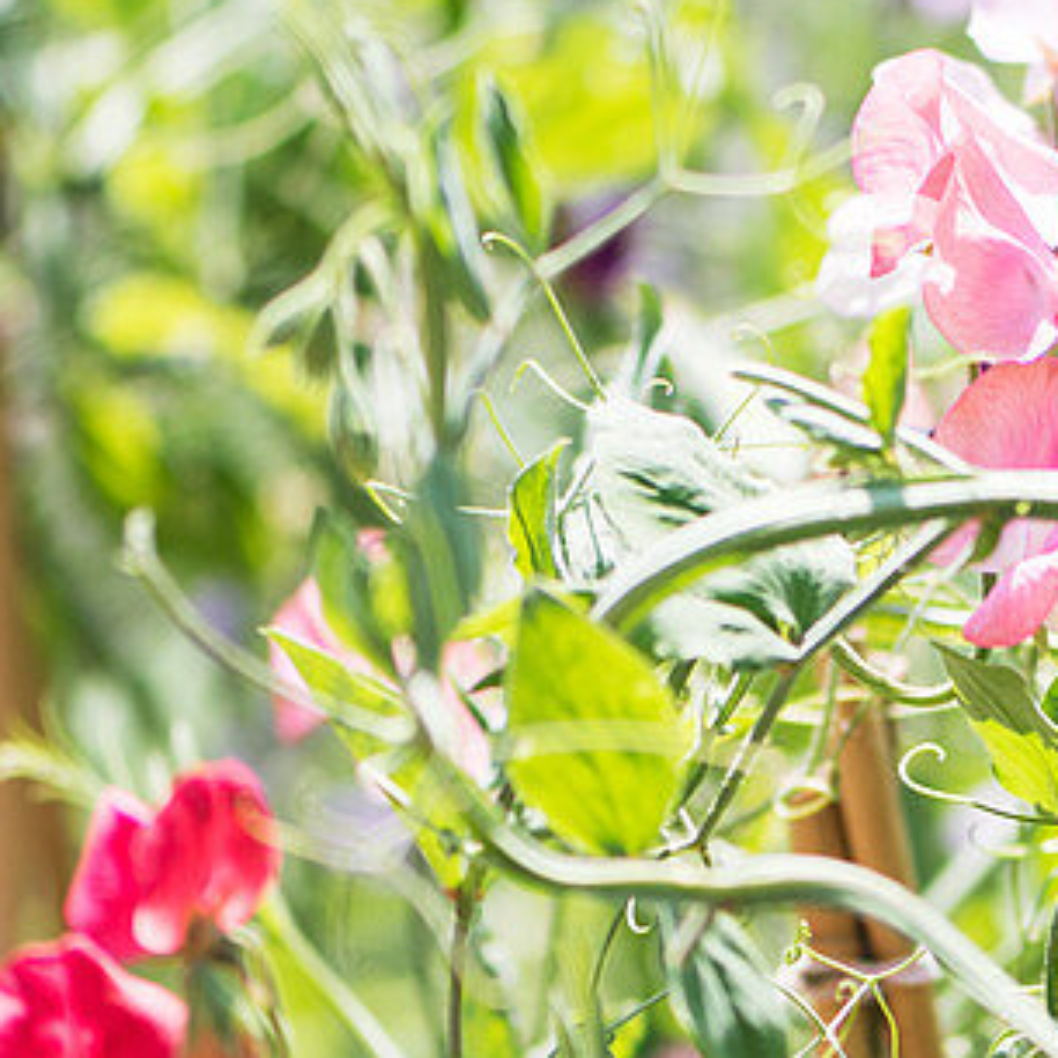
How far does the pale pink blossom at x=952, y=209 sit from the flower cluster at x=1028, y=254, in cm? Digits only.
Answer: 1.2
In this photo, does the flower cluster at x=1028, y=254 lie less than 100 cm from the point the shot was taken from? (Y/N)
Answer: Y
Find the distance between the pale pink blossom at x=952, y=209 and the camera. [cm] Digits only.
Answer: 69.8
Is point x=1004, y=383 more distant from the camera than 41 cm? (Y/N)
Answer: Y
